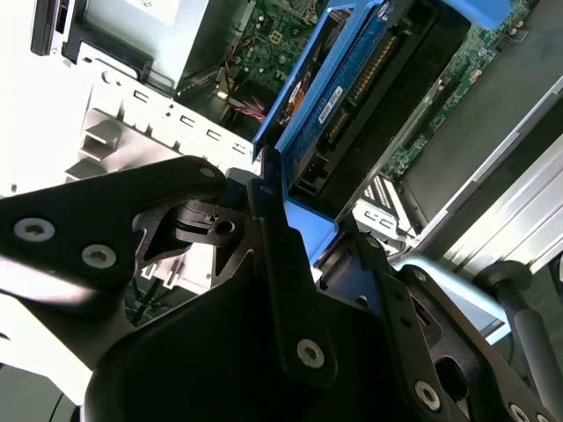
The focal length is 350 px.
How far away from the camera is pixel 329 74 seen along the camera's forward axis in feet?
0.453

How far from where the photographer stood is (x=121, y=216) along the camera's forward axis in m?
0.077

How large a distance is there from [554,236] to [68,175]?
2.150 feet

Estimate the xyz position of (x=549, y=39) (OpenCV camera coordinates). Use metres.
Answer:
(0.231, -0.146, 0.295)

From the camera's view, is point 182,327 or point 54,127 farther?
point 54,127

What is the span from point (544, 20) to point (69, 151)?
561mm

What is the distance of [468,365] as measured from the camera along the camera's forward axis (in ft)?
0.308

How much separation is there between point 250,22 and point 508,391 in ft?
1.253

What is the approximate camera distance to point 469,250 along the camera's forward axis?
0.497 metres

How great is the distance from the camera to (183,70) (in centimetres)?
26.0

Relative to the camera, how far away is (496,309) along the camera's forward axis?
49.4cm

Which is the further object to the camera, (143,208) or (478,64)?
(478,64)

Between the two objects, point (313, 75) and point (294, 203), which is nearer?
point (294, 203)

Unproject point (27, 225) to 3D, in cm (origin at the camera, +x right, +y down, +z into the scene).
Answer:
(-4.7, 0.3, 6.5)

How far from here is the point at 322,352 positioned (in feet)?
0.217

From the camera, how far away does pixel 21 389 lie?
1.277 meters

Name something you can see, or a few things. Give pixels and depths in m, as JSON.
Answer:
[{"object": "disk", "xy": [352, 98], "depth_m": 0.124}]

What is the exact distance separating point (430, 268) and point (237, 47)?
375mm
